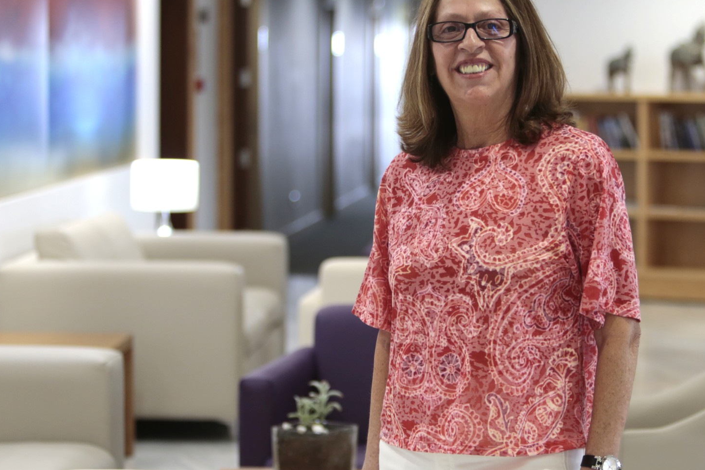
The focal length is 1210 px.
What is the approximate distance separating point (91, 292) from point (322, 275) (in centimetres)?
102

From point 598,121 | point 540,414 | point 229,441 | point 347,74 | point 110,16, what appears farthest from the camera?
point 347,74

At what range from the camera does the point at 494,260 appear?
1.70 metres

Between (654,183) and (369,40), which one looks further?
(369,40)

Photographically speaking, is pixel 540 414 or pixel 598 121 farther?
pixel 598 121

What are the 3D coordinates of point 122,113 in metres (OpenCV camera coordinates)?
(-1.31, -0.69, 7.03)

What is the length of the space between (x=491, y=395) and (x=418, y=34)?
563 mm

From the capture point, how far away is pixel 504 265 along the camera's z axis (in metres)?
1.69

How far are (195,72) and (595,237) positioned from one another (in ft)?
24.7

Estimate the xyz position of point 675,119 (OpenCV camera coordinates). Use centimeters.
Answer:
(240, -86, 890)

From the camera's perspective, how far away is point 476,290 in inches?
67.2

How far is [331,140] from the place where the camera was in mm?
14481

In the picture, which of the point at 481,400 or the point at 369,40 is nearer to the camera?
the point at 481,400

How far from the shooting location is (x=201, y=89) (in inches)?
357

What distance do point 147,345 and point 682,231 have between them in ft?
17.0

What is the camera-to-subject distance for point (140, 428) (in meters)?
5.52

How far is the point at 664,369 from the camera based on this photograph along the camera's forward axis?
6490 millimetres

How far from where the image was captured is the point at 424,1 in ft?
6.06

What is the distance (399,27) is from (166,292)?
46.3ft

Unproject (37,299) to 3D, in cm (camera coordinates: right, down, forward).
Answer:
(-133, 27, 520)

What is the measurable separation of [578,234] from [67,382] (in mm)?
2394

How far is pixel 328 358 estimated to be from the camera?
157 inches

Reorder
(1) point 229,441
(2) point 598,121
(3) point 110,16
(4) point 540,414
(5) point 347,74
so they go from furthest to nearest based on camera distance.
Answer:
(5) point 347,74 > (2) point 598,121 > (3) point 110,16 > (1) point 229,441 > (4) point 540,414
